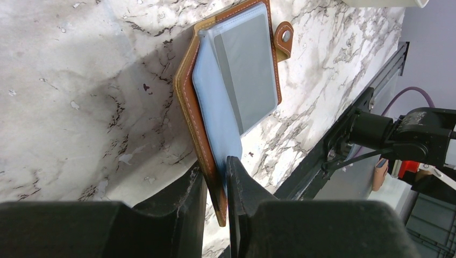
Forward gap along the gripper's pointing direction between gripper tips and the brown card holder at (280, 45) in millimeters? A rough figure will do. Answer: 101
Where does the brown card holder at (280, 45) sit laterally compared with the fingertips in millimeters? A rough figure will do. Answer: right: 51
